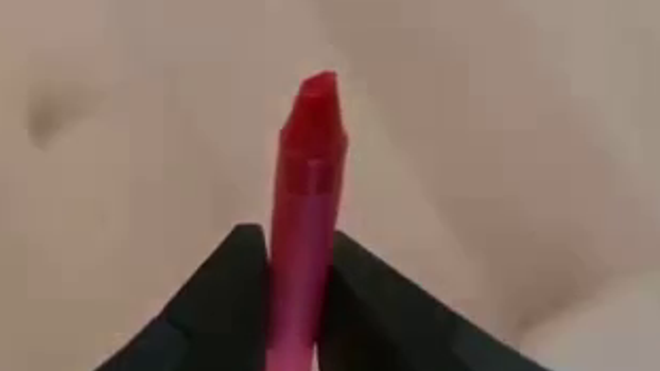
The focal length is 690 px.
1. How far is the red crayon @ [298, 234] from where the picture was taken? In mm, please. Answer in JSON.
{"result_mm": 85}
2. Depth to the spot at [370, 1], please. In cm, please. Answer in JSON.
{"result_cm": 19.8}
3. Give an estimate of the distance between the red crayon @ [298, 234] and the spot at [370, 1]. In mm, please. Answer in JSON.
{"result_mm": 129}
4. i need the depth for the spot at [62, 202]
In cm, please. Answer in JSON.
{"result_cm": 20.0}
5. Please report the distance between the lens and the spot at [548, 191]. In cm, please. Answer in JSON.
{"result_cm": 19.3}
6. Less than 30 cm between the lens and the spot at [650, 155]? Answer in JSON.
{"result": true}
